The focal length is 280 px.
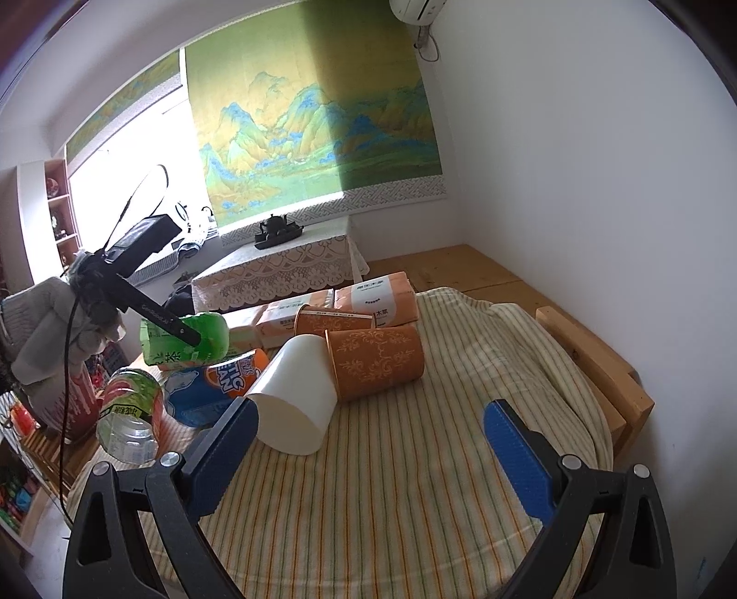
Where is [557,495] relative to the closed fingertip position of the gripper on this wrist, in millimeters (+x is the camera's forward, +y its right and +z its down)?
(-76, 50, 11)

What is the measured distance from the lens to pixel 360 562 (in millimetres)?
131

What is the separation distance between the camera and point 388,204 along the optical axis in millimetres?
1628

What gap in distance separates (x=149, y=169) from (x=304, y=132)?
1851 millimetres

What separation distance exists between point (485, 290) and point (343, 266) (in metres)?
0.60

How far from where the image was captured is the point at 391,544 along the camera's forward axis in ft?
0.46

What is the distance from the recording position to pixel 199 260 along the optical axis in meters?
1.66

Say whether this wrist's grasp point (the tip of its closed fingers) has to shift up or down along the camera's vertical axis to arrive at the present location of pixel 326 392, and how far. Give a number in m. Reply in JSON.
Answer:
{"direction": "down", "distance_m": 0.024}

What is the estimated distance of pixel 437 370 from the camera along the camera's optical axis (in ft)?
0.94

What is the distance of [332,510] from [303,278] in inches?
38.86

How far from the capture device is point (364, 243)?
1732 mm

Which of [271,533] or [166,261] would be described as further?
[166,261]

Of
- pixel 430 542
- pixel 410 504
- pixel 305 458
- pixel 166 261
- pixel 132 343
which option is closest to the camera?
pixel 430 542

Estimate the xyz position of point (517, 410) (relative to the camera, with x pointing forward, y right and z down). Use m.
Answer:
(0.206, 0.123, 0.077)

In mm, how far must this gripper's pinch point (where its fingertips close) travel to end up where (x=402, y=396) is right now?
143

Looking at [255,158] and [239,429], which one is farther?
[255,158]

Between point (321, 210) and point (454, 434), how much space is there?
5.361ft

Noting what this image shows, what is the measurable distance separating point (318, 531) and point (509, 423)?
156 millimetres

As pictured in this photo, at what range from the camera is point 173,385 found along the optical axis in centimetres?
24.5

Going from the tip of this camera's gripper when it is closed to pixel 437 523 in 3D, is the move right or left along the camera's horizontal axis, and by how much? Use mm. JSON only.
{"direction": "right", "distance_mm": 43}

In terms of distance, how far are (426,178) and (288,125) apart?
90.7 centimetres

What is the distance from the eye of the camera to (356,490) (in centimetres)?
18.4

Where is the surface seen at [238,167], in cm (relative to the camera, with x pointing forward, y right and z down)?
(143.7, -81.6, -93.7)

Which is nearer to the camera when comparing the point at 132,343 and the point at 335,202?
the point at 335,202

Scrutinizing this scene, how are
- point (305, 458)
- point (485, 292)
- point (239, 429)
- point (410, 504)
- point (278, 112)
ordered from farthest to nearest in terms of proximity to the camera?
point (278, 112) > point (485, 292) > point (305, 458) > point (410, 504) > point (239, 429)

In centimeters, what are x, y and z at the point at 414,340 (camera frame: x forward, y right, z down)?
(26.4, 4.1, 2.0)

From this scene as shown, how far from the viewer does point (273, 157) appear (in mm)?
1438
